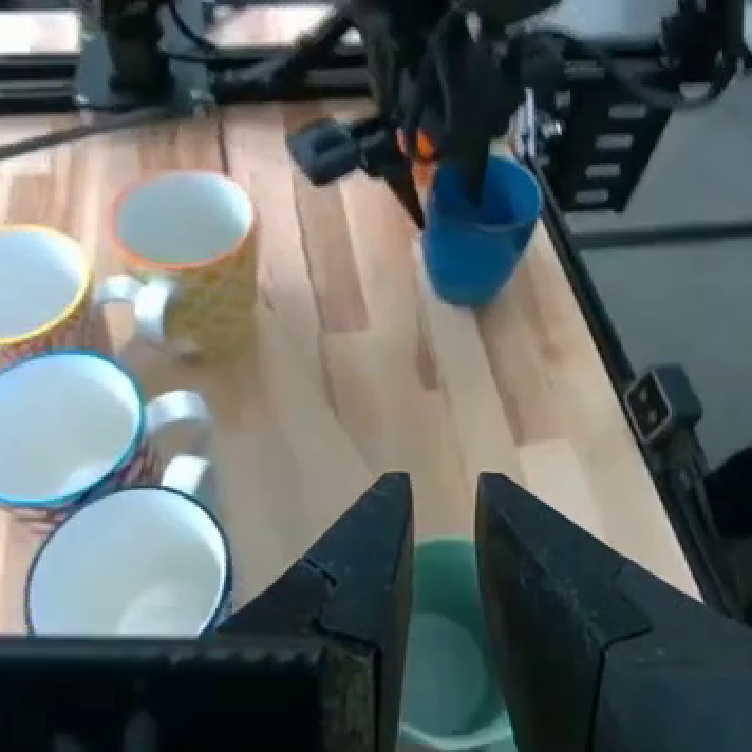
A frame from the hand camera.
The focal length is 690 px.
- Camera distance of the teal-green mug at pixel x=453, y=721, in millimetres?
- Roughly 362 mm.
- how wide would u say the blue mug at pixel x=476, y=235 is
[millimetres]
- Roughly 77 mm.
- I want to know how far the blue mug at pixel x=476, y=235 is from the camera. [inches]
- Roughly 19.6 in.
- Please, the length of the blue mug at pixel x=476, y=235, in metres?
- Roughly 0.117 m.
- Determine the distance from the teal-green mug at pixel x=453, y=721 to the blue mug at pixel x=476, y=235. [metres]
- Roughly 0.319 m.
